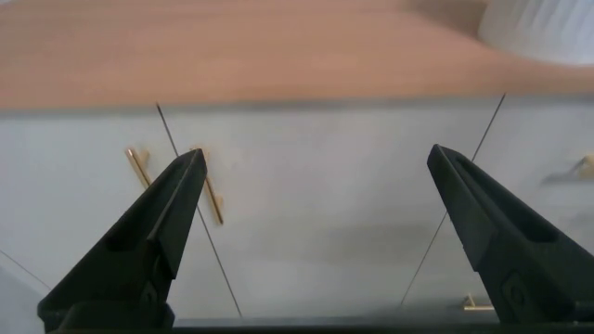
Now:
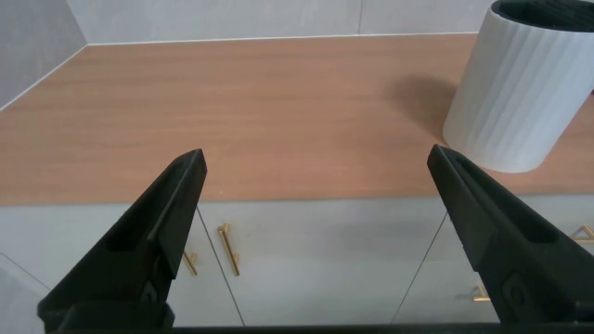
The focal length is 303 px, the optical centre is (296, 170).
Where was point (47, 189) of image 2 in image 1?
out of view
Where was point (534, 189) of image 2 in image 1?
out of view
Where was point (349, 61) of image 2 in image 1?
out of view
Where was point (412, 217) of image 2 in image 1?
[453, 105]
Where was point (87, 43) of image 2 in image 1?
out of view
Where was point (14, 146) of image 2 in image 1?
out of view
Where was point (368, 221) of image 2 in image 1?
[393, 111]
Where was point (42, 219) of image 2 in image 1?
out of view
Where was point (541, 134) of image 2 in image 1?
out of view
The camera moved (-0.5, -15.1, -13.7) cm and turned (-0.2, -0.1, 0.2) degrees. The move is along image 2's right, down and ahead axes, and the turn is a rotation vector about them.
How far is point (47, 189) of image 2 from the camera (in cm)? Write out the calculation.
Same point in image 1: out of view, so can't triangulate
Depth ≈ 42.3 cm
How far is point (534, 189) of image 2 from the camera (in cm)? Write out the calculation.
Same point in image 1: out of view, so can't triangulate
Depth ≈ 41.9 cm
